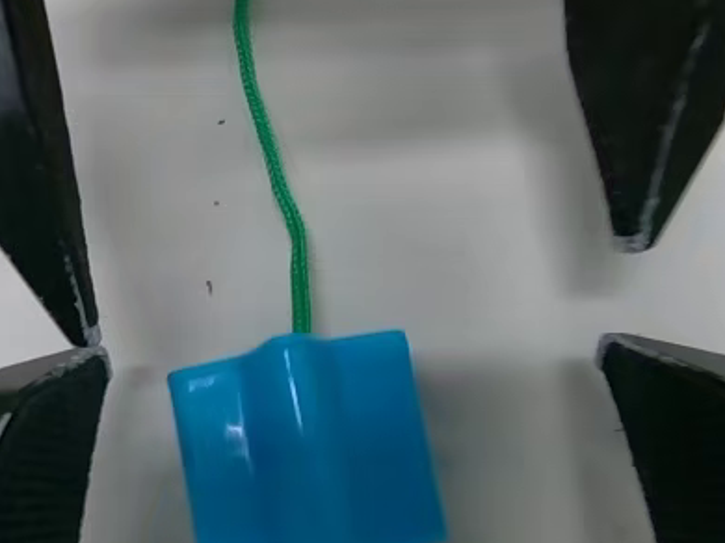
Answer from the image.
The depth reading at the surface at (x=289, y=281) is 0.124 metres.
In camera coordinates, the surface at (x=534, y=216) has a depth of 0.133 metres.
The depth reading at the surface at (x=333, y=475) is 0.091 metres.
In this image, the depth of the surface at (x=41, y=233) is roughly 0.083 metres.
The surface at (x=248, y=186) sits 0.129 metres from the camera.
